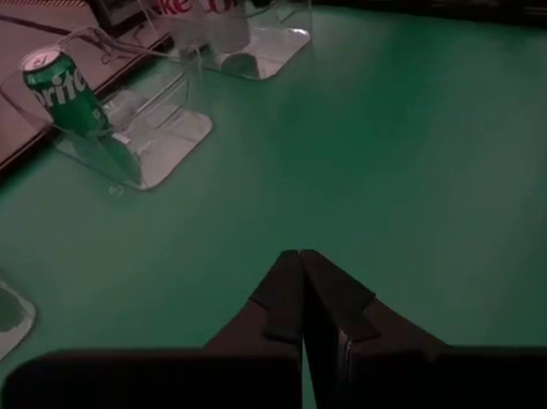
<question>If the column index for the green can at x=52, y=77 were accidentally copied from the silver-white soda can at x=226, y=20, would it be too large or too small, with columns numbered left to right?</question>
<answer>Too large.</answer>
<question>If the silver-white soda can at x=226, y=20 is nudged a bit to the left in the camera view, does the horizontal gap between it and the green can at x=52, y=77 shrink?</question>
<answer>Yes.</answer>
